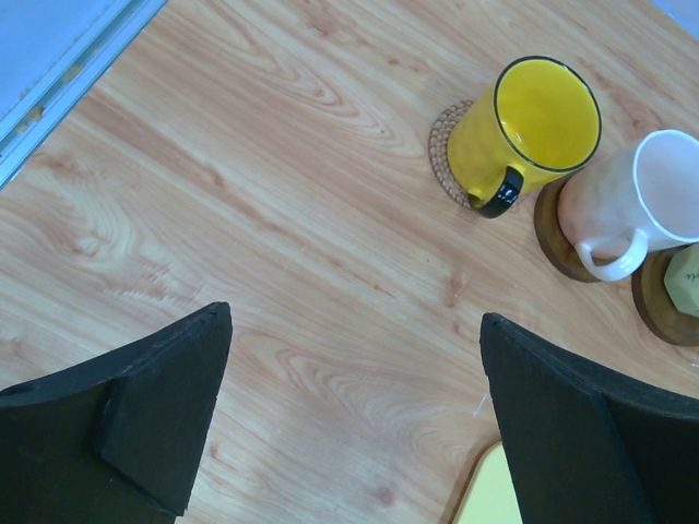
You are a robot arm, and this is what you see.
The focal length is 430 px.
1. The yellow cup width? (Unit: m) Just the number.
0.078
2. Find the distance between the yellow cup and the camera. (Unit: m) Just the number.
0.366
